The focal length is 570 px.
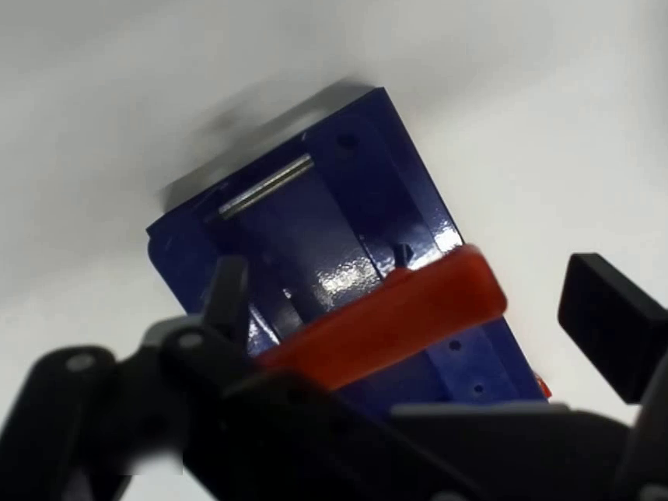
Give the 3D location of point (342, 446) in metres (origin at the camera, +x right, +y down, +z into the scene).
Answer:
(0.001, 0.027, 0.077)

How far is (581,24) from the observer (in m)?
0.29

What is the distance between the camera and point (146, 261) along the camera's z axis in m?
0.32

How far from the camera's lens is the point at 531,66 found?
295 mm

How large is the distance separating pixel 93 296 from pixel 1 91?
118 mm

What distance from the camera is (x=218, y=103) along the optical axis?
0.30 meters

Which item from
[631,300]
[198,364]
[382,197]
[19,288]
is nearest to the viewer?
[198,364]

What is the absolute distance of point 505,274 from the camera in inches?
12.46

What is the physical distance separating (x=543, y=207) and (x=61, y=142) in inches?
10.25

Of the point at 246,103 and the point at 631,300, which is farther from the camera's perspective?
the point at 246,103

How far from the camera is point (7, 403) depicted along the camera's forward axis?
13.09 inches

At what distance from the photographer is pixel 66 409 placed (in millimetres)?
89

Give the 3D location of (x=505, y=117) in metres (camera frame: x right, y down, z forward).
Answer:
(0.089, -0.069, 0.300)

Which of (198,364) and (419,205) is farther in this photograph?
(419,205)

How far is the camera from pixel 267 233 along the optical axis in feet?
0.91

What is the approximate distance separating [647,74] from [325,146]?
0.17 m

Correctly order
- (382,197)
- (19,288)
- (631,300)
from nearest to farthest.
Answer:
(631,300) → (382,197) → (19,288)

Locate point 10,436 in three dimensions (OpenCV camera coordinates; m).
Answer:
(-0.048, 0.028, 0.083)

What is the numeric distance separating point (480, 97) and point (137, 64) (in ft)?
0.59

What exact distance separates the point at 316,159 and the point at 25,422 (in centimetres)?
19.3

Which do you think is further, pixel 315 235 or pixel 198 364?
pixel 315 235

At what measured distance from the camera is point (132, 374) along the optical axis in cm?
10.5

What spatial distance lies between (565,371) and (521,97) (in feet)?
0.51
